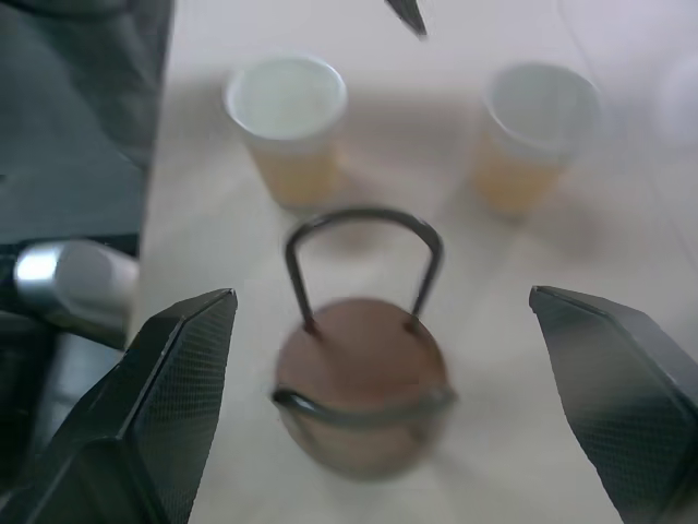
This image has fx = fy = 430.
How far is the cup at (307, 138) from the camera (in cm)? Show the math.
True size ~ 10.2 cm
Opposite edges: (266, 59), (334, 190)
Size in the image = sqrt((334 - 266)**2 + (190 - 59)**2) = 148 px
Depth = focal length * true size / size in the image = 430 * 10.2 / 148 = 29.6 cm
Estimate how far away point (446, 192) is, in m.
0.334
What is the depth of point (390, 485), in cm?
24.3
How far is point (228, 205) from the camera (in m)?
0.327
